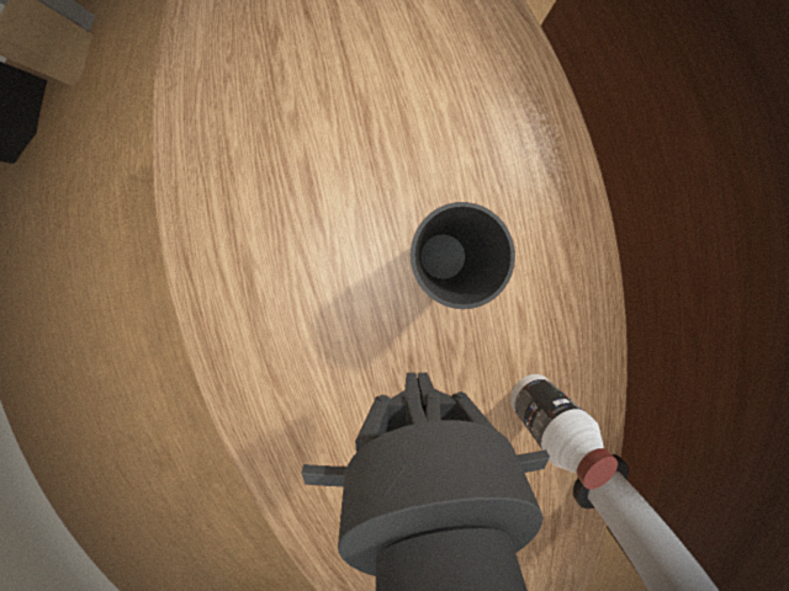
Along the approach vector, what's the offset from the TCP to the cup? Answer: 13.0 cm
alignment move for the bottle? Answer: 11.9 cm to the right / 5.4 cm down
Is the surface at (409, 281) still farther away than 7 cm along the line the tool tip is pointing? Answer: Yes
